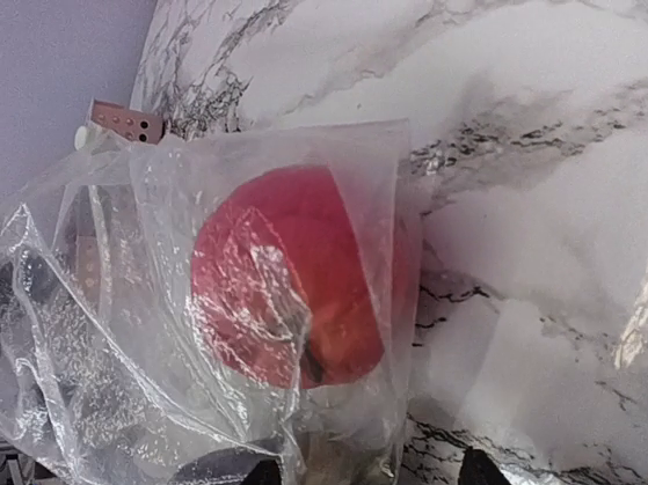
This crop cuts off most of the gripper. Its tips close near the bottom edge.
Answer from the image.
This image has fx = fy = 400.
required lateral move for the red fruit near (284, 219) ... left
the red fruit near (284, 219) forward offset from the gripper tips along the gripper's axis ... 1.2 inches
